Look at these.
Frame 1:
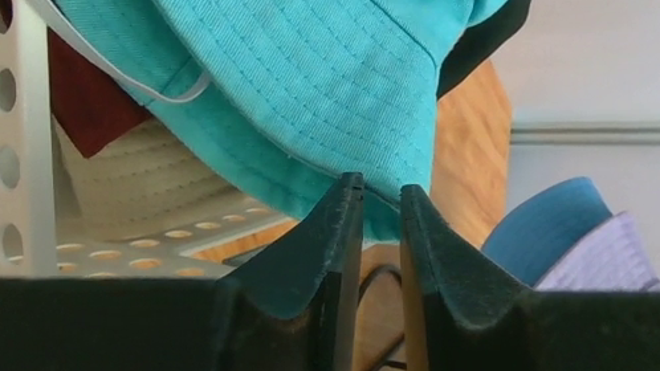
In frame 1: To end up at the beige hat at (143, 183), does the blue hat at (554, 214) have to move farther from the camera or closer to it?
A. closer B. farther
A
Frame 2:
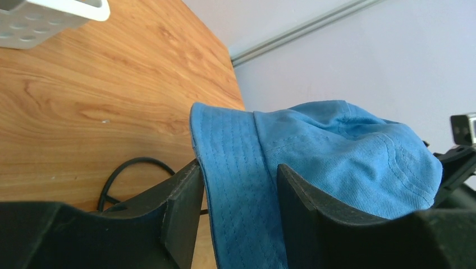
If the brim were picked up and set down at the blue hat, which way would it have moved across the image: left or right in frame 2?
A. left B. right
B
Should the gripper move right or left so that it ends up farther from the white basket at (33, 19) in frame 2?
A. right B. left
A
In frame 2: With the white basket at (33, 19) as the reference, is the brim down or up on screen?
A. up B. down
B
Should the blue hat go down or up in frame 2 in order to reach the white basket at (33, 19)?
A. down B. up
B
